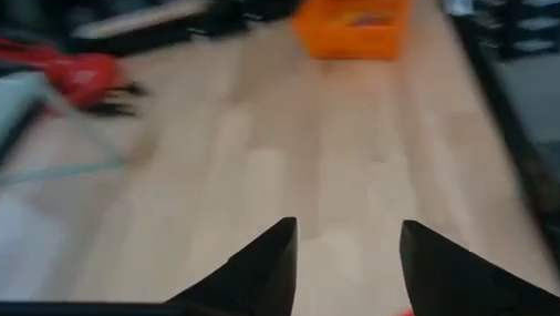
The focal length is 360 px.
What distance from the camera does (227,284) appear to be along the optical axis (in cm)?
6.5

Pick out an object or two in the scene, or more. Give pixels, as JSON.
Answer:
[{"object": "orange basket", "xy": [356, 18]}]

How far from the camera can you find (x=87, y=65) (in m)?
0.63

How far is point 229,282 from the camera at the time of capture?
0.07 m

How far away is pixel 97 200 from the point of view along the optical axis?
0.49m

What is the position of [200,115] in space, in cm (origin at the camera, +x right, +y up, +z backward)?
(-11.3, 6.1, -53.6)

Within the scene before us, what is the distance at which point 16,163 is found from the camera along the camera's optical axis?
0.60m

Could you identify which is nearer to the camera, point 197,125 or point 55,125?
point 197,125

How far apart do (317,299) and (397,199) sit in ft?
0.42

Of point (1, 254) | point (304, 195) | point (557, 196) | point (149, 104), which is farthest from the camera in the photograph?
point (149, 104)

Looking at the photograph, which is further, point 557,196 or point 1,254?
point 1,254

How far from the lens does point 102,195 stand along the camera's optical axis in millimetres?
490

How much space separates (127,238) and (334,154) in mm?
259

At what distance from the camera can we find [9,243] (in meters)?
0.48

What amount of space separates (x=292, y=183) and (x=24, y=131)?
52.1 cm

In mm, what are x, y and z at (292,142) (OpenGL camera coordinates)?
(17, 19, -447)

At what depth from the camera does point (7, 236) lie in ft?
1.62

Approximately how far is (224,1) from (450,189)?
1.637 feet
